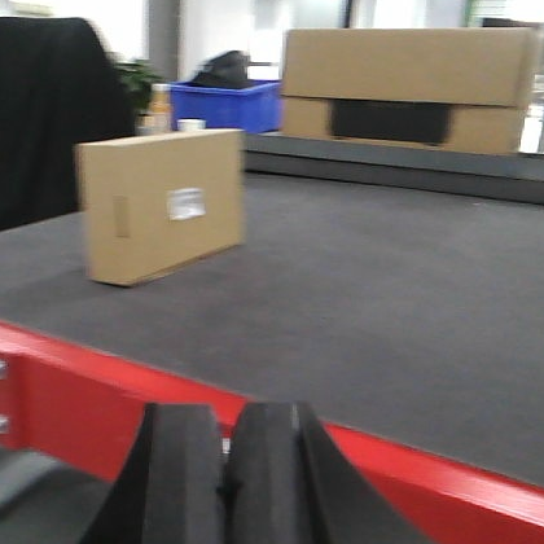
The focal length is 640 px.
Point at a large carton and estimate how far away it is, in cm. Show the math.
Location: (162, 196)
Edge pixels: (157, 134), (171, 270)
Span in pixels = sqrt((171 - 157)^2 + (270 - 134)^2) = 137 px
True span ≈ 15.5 cm
Distance from the camera = focal length * true span / span in pixels = 640 * 15.5 / 137 = 72.4 cm
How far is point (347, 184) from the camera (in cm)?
135.8
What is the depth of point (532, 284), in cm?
75.2
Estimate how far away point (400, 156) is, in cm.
133.5
